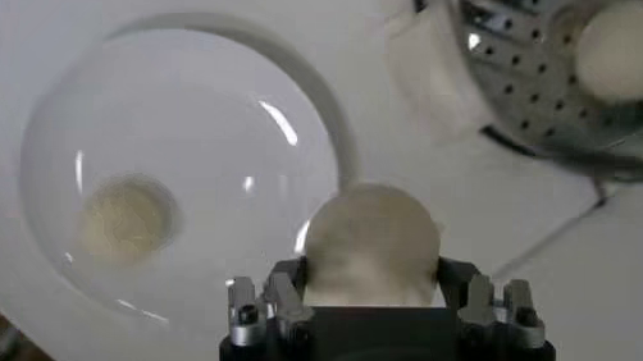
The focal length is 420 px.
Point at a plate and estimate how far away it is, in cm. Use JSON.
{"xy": [173, 109], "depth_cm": 43.0}
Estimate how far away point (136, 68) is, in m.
0.41
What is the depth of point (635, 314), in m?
0.60
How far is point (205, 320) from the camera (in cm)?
49.7
